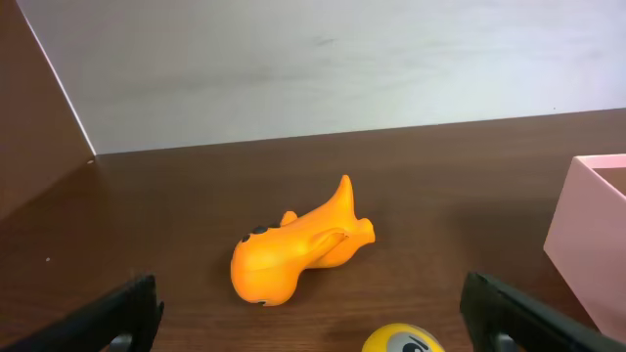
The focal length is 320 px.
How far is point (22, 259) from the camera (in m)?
0.406
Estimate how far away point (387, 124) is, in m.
0.611
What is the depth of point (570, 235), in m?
0.269
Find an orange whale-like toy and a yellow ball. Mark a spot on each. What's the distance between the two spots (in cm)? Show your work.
Orange whale-like toy: at (316, 240), depth ≈ 28.2 cm
Yellow ball: at (398, 337), depth ≈ 19.4 cm
Difference in the image plane ≈ 6.6 cm
Depth difference = 28.2 - 19.4 = 8.8 cm
Total distance = √(difference in the image plane² + depth difference²) = √(6.6² + 8.8²) = 11.0 cm
